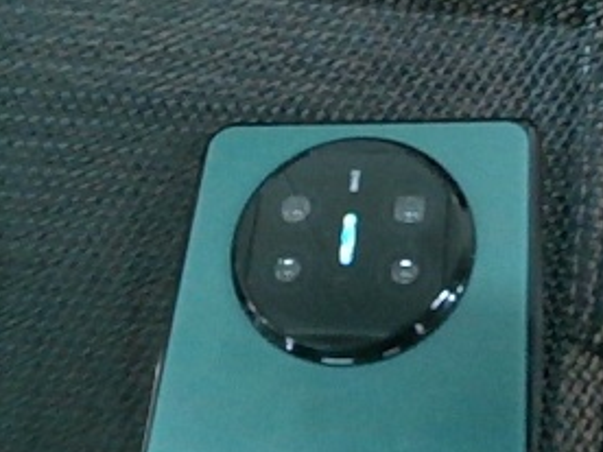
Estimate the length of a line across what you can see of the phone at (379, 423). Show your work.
Physical span ≈ 6.5 cm
Edge pixels: (151, 416), (531, 428)
Span in pixels = √((531 − 151)² + (428 − 416)²) = 380 px
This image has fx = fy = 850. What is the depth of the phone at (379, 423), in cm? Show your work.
Distance = focal length × physical span / span in pixels = 850 × 6.5 / 380 = 14.5 cm
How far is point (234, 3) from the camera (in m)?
0.313
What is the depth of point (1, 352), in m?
0.308
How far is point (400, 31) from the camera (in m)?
0.318
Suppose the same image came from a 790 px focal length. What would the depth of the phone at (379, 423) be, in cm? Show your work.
Distance = focal length × physical span / span in pixels = 790 × 6.5 / 380 = 13.5 cm
